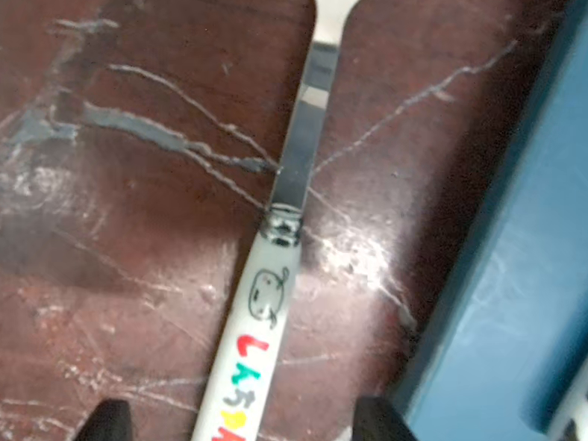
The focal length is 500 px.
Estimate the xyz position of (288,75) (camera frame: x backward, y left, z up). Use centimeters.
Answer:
(-9.9, 0.1, 2.8)

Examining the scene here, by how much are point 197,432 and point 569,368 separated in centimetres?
9.3

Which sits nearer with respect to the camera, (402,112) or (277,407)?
(402,112)

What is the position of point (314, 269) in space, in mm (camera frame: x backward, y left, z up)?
(-121, -4, -10)

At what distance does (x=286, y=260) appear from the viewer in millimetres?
108

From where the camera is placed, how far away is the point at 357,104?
0.105m

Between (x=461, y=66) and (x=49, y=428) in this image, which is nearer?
(x=461, y=66)

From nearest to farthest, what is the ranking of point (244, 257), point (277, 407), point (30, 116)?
point (30, 116), point (244, 257), point (277, 407)

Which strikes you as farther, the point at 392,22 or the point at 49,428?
the point at 49,428

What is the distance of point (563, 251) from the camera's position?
0.123 metres

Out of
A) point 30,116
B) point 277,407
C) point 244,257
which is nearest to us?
point 30,116

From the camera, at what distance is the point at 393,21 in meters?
0.098

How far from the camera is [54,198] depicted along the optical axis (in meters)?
0.104

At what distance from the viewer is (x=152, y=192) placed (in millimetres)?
106

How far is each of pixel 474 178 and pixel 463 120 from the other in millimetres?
14

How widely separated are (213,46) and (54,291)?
64 mm

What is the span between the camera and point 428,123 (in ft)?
0.357

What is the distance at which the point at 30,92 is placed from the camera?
93 millimetres

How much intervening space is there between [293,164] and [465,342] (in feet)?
0.203

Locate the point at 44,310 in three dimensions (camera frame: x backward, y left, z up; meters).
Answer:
(-0.116, 0.058, -0.019)

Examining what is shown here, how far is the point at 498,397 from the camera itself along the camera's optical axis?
0.141m

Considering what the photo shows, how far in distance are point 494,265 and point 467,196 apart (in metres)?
0.016

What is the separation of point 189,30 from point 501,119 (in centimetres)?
6.8
